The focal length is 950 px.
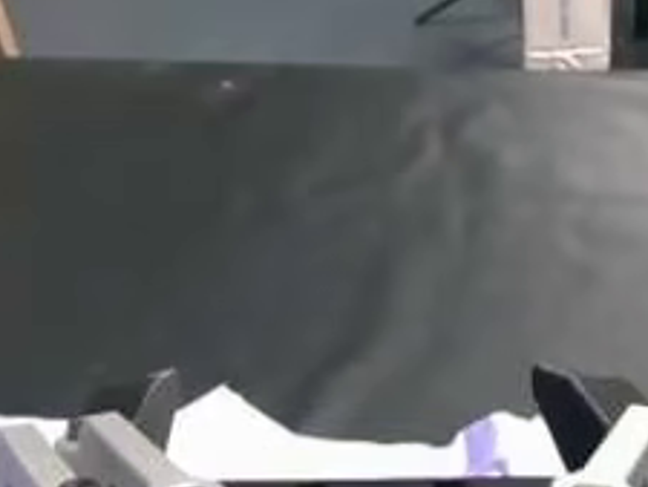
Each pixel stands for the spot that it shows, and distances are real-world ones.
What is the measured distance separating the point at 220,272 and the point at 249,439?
0.121 m

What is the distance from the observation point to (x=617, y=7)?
7.633ft

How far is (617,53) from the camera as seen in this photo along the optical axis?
2.182 metres

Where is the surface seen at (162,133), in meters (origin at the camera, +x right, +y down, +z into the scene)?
(-0.092, -0.063, 0.535)

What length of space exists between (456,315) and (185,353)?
0.112 metres

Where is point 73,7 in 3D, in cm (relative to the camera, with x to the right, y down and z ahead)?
(-77.0, -72.5, 284.8)

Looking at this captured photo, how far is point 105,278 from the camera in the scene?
438 mm

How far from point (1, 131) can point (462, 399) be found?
1.111 feet

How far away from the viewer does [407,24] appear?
248.0 cm

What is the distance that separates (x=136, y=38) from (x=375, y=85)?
7.206 ft

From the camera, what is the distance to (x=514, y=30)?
2372 millimetres

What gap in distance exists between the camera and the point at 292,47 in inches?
96.67

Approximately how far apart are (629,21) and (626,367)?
6.897ft

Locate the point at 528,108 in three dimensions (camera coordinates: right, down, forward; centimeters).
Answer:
(11.1, -7.4, 51.3)

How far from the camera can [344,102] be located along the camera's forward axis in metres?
0.542

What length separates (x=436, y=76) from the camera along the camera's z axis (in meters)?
0.555

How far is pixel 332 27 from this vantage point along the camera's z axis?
2.521 m

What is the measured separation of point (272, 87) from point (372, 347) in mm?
229
